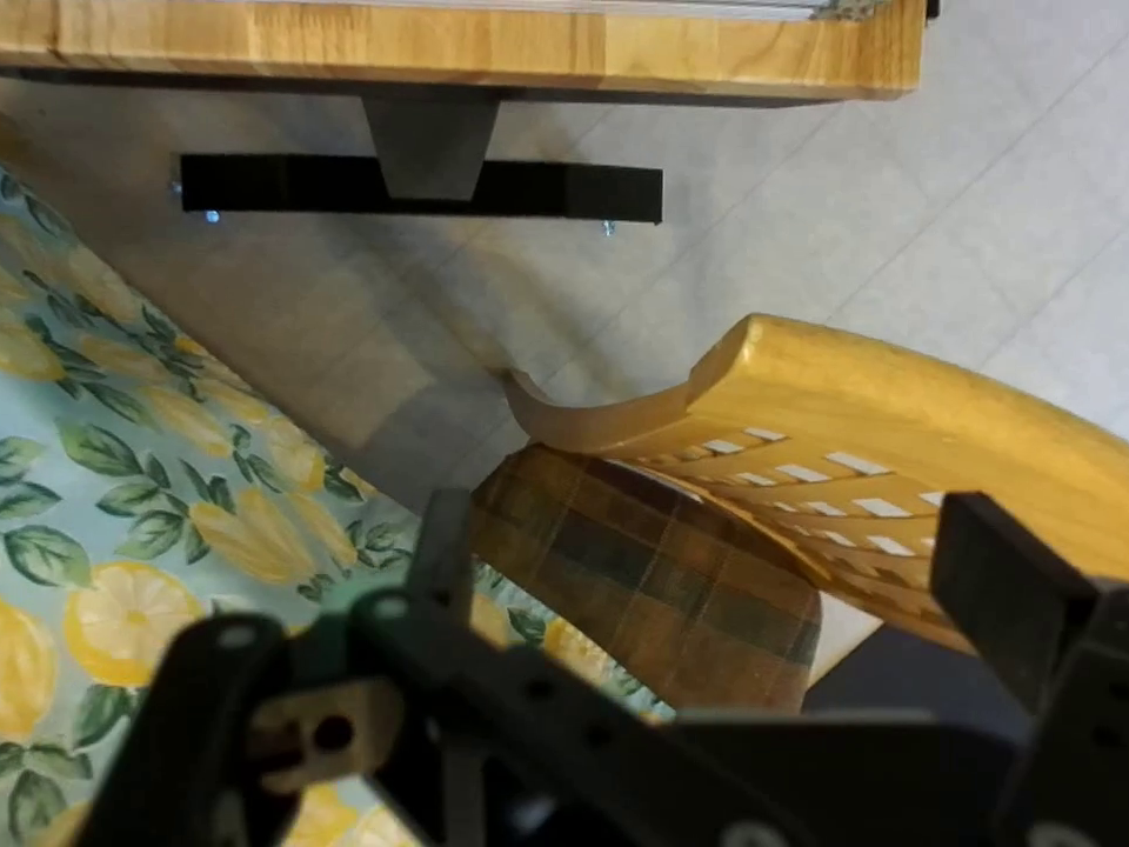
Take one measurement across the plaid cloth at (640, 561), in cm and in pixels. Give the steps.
Actual size ≈ 40.0 cm
Edges: (508, 458), (804, 688)
Size in pixels = √((804 - 508)² + (688 - 458)²) = 375 px
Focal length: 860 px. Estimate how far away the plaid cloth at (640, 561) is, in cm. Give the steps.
Depth = focal length × actual size / size in pixels = 860 × 40.0 / 375 = 91.7 cm
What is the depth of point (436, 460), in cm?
128.5
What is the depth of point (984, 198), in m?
1.36
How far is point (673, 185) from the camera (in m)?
1.29
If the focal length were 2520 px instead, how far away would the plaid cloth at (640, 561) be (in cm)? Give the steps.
Depth = focal length × actual size / size in pixels = 2520 × 40.0 / 375 = 268.8 cm
